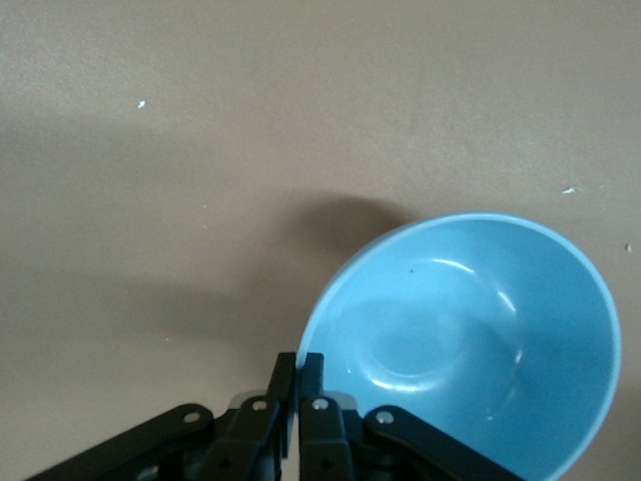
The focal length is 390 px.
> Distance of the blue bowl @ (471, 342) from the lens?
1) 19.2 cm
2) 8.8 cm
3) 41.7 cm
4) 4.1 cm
1
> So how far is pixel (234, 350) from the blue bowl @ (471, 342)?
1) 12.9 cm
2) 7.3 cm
1
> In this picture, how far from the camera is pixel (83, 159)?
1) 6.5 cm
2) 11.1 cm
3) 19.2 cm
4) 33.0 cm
3
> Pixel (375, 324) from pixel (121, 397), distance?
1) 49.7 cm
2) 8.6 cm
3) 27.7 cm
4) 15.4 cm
4
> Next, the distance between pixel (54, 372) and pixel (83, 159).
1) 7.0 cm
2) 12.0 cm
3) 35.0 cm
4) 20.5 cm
2
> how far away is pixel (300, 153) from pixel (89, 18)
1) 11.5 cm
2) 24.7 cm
1
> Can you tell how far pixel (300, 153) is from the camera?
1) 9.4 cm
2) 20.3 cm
2
